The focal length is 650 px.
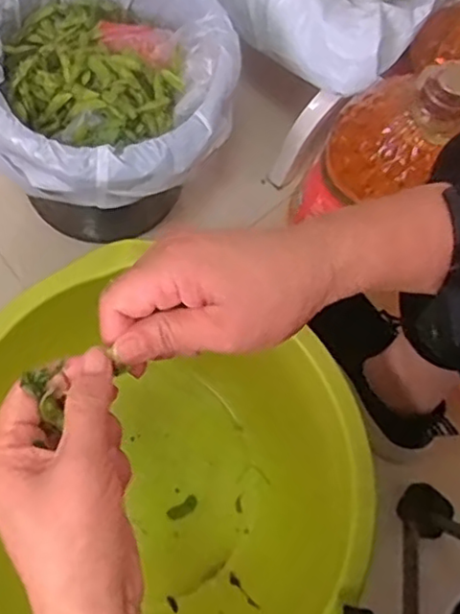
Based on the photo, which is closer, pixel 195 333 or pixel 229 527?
pixel 195 333

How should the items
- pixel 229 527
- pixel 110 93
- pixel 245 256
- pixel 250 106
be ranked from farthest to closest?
pixel 250 106 > pixel 229 527 > pixel 110 93 > pixel 245 256

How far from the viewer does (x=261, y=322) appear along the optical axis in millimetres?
318

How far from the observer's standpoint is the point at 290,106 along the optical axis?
964 mm

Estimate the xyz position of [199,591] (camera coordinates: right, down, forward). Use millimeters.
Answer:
(-38, 298, 765)

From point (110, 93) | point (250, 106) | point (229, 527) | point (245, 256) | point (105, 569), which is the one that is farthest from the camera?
point (250, 106)

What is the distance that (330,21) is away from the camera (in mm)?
726

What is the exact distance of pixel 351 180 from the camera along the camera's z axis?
67.9 centimetres

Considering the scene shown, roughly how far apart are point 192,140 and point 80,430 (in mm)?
386

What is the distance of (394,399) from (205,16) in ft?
1.554

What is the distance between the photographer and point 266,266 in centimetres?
31.9

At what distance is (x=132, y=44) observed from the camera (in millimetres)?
660

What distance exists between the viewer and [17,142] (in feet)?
1.891

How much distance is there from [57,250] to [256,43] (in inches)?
14.83

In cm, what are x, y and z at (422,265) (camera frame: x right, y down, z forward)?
(9.3, -2.3, 33.6)

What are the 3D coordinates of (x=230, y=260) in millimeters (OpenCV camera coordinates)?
(0, -23, 314)

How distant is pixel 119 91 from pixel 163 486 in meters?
0.452

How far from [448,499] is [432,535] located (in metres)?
0.045

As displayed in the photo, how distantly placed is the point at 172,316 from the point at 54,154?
1.055ft

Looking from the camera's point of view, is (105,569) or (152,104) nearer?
(105,569)

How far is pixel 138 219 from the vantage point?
0.839 meters

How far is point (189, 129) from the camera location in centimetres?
61.8
